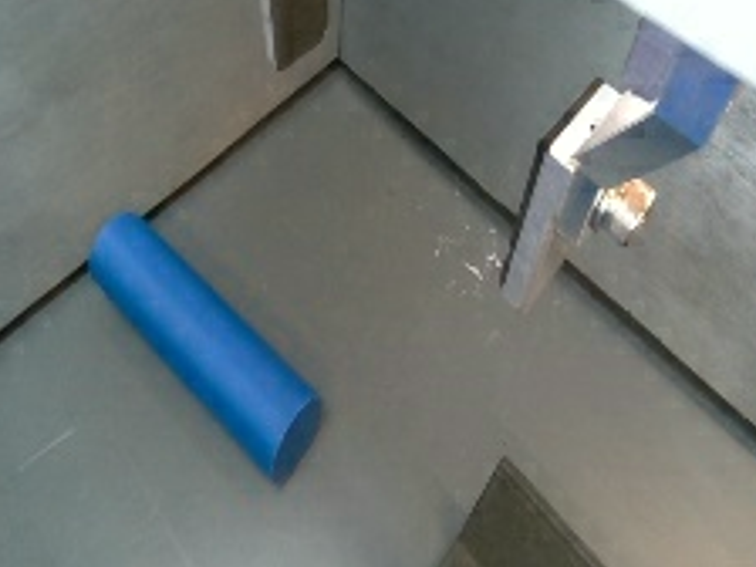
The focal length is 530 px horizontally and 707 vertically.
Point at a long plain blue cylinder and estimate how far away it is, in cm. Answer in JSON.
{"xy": [221, 359], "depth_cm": 27.3}
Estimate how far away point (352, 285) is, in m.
0.338
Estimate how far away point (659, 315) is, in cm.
30.8
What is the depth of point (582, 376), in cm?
30.9
